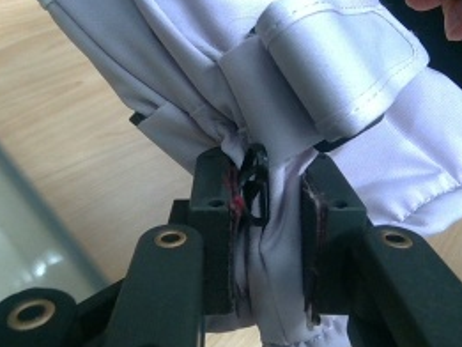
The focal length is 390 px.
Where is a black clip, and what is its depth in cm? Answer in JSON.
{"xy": [254, 169], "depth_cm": 8.9}
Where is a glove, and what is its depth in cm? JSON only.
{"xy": [246, 59], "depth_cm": 8.8}
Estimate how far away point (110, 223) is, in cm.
26.6
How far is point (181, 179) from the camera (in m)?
0.30
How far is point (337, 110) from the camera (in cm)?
7.9
